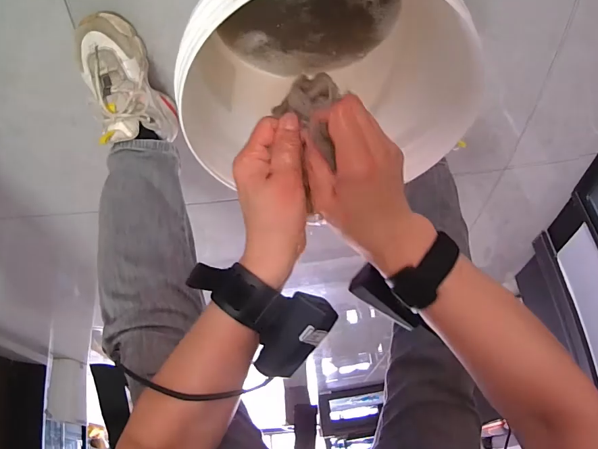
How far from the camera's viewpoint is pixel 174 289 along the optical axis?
423 millimetres

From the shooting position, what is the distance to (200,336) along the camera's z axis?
30.6 cm

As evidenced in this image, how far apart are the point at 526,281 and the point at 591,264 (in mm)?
442

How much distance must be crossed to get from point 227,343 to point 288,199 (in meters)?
0.12

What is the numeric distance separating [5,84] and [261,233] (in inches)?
21.07

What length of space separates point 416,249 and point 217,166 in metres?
0.19

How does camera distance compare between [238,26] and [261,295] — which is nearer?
[261,295]

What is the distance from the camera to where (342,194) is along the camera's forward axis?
0.29 meters

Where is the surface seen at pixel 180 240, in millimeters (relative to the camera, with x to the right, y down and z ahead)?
(-138, 21, 474)

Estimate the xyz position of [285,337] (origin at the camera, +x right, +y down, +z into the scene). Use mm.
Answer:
(-9, 82, 293)

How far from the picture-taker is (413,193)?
584mm

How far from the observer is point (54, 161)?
659mm

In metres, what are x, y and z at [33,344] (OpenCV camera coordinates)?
(-1.508, 0.757, 1.985)

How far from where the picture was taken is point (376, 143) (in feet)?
0.96

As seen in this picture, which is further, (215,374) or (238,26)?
(238,26)

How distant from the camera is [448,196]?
57.4cm

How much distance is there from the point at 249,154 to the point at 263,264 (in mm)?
83

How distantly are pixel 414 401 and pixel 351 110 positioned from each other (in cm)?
33.7

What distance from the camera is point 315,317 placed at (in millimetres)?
288

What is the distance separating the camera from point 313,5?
42.9cm
